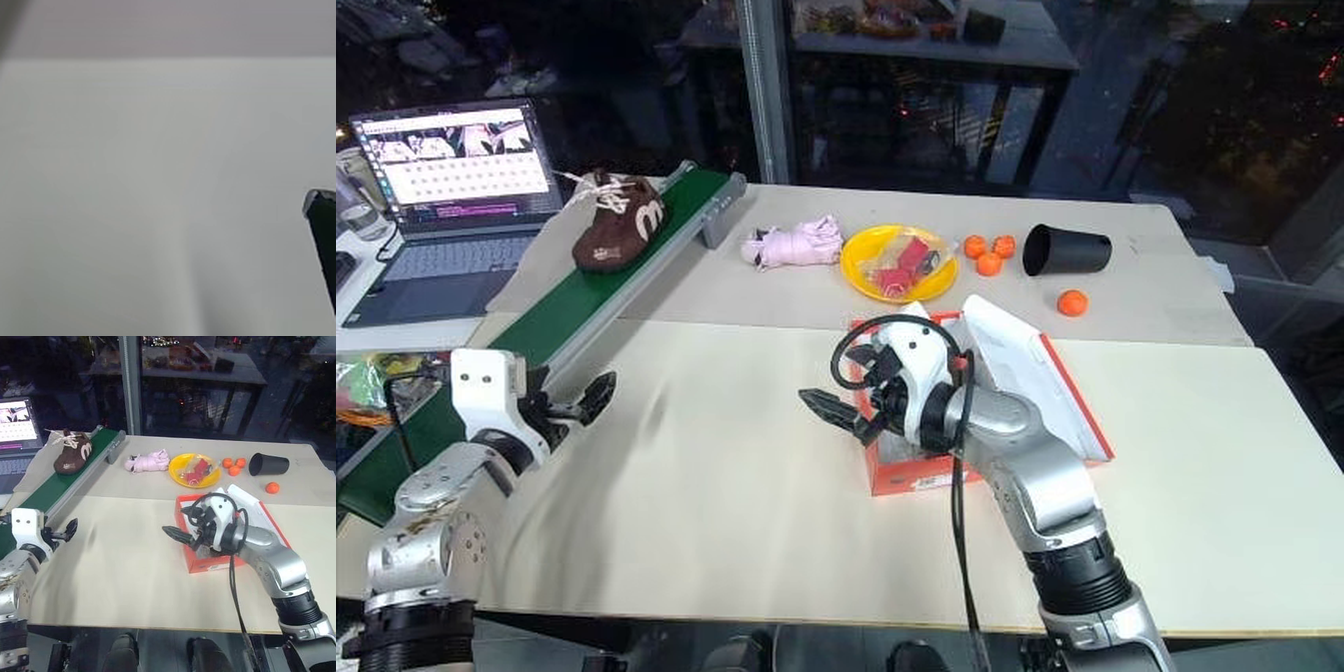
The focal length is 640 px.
(1) What's the z-distance of the spot at <47, 267> from the camera (cm)? Answer in JSON.
Solution: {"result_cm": 19.3}
(2) What is the distance between the camera and the spot at <62, 252> (cm)? Answer in JSON.
Solution: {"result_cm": 19.8}
(3) Distance, the spot at <47, 267> to the spot at <134, 89> (cm)? Answer in JSON.
Solution: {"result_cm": 10.0}
